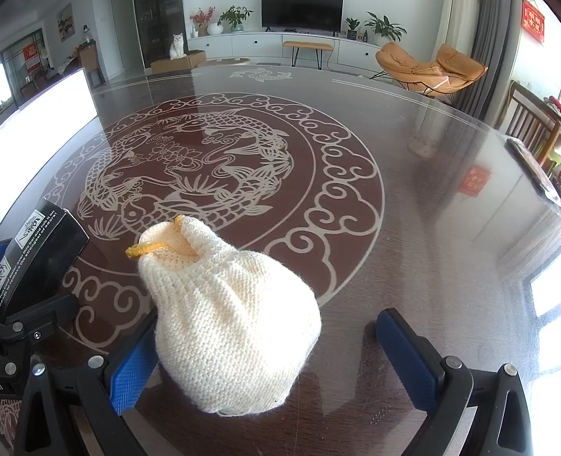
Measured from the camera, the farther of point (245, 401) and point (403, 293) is point (403, 293).
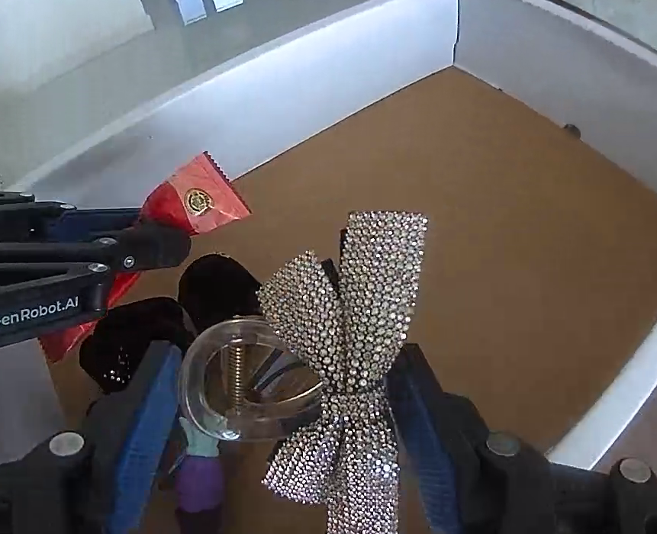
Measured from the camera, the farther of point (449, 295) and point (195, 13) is point (195, 13).
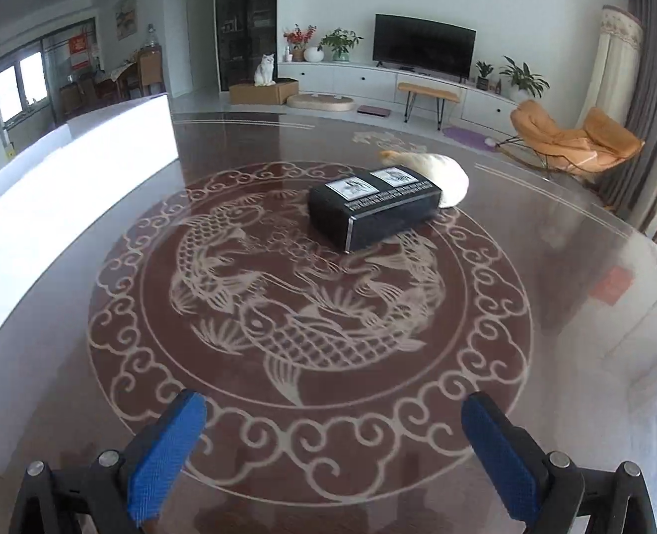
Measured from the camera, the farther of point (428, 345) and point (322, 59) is point (322, 59).
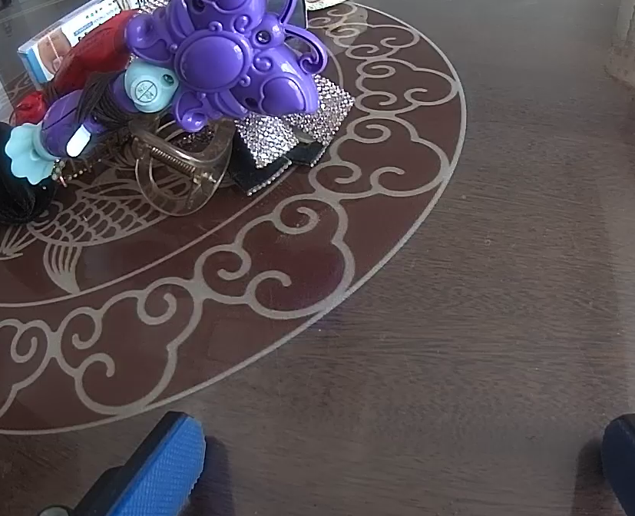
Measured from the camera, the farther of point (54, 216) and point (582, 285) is point (54, 216).
